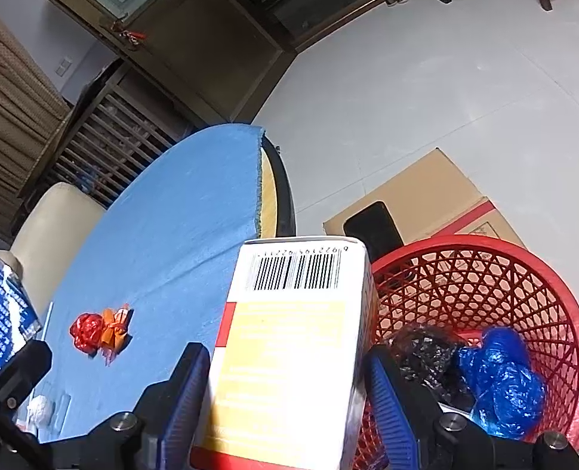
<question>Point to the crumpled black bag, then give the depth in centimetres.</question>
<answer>427,358, 32.8 cm</answer>
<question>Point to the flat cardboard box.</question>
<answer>420,197</answer>
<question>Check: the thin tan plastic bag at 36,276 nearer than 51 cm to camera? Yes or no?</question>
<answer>I don't see a thin tan plastic bag.</answer>
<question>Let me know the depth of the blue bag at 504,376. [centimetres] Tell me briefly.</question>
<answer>Depth: 26.4 cm.</answer>
